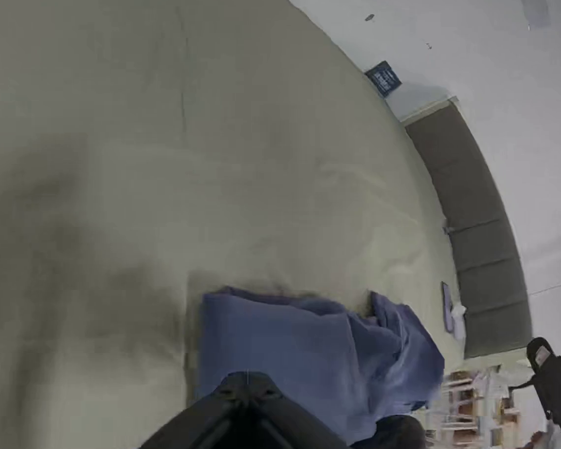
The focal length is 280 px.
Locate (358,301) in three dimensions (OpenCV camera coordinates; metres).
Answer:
(0.097, 0.092, 0.327)

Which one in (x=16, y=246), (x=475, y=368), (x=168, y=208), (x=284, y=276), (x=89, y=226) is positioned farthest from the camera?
(x=475, y=368)

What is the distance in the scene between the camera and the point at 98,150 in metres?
0.145

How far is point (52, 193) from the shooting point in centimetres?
11.7

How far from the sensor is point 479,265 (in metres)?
0.876

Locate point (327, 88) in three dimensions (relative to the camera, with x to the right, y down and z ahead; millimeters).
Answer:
(99, -280, 534)

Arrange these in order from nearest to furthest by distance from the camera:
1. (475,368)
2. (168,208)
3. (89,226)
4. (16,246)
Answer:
1. (16,246)
2. (89,226)
3. (168,208)
4. (475,368)

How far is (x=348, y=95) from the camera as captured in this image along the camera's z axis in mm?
652

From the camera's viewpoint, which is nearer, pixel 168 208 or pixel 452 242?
pixel 168 208

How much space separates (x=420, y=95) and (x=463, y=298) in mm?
978

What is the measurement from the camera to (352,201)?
15.92 inches

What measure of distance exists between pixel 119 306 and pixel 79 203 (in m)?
0.062

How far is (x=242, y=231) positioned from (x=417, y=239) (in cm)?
58.1

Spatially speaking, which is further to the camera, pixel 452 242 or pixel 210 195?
pixel 452 242

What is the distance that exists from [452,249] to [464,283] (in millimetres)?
139

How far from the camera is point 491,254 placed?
857mm

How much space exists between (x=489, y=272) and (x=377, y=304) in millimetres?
823

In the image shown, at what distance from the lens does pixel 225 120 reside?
0.246m

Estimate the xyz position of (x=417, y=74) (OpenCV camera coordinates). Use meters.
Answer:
(0.649, -0.717, 1.116)

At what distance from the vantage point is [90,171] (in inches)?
5.43

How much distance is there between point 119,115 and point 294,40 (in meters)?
0.512

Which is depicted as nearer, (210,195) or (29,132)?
(29,132)

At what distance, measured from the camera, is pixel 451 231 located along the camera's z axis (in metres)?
0.974
